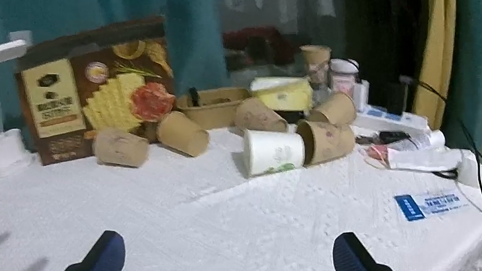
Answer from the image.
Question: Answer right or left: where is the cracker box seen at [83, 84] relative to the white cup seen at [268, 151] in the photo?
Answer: Left.

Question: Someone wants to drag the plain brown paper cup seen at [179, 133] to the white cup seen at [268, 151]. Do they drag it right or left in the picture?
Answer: Right.

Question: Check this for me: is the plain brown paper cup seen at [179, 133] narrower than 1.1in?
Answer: No.

